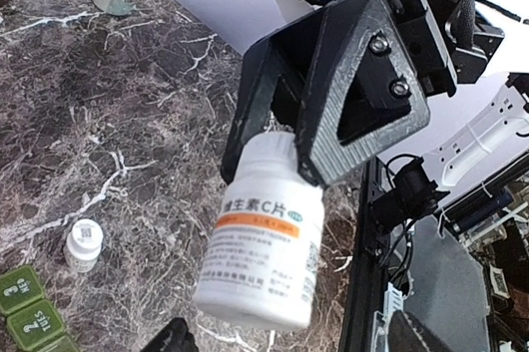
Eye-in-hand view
- Which direction, right or left, gets the small bottle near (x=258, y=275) over to the translucent green organizer near (x=16, y=289)?
- left
- Does pushing the gripper 1.3 in ahead make its fingertips undershoot the translucent green organizer near (x=16, y=289)?
- yes
- Would carrying the translucent green organizer near (x=16, y=289) to the small bottle move it farther from the camera or closer to the camera?
- closer
